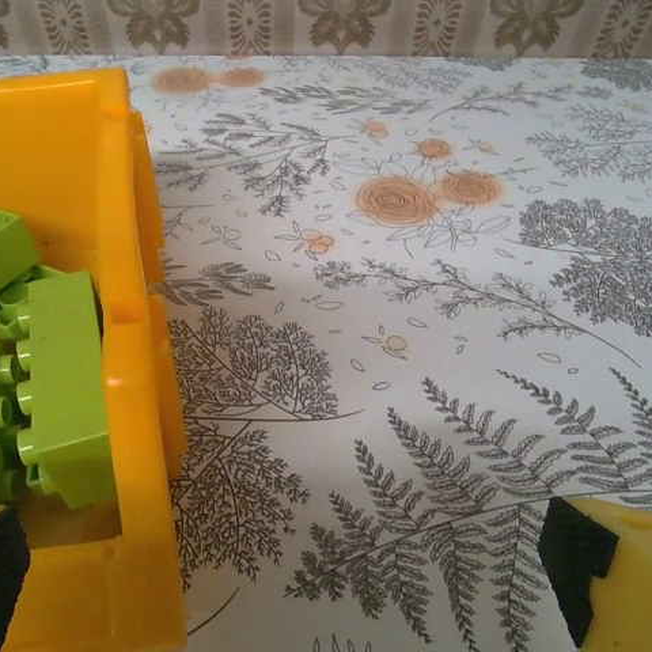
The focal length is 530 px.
What is the depth gap between the gripper fingertips and the orange bin located at (x=49, y=148), along the approach direction only? Measure in cm.
About 13.6 cm.
how much up/down does the arm need to go, in the gripper's frame, to face the orange bin located at (x=49, y=148) straight on
Measure in cm.
4.9 cm up.
Is the orange bin located at (x=49, y=148) to the gripper's left or to its right?
Looks like left.
